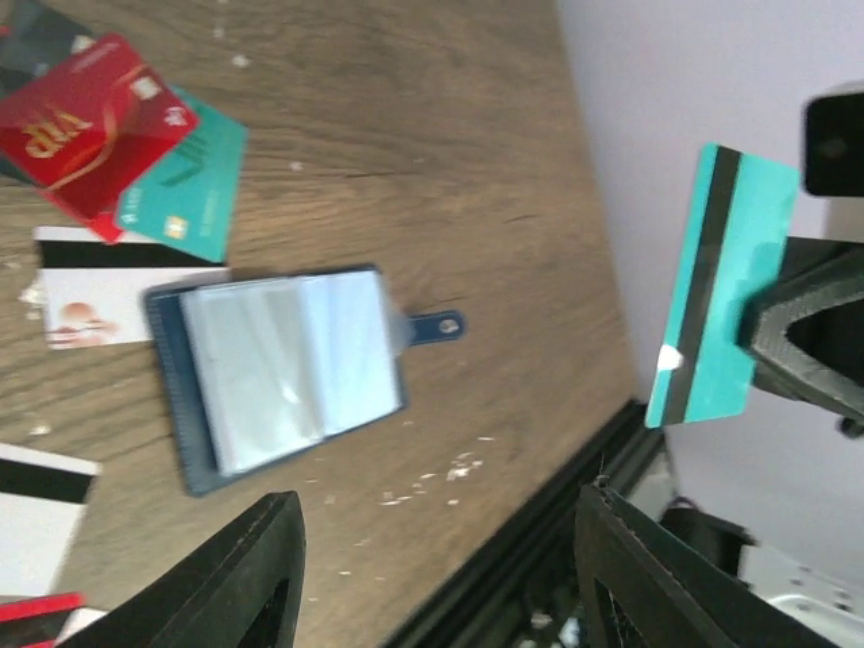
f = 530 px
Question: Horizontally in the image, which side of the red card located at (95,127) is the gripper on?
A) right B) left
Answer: A

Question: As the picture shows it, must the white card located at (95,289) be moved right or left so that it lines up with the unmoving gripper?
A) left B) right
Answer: B

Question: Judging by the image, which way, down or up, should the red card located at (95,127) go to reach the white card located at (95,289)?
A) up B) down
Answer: B

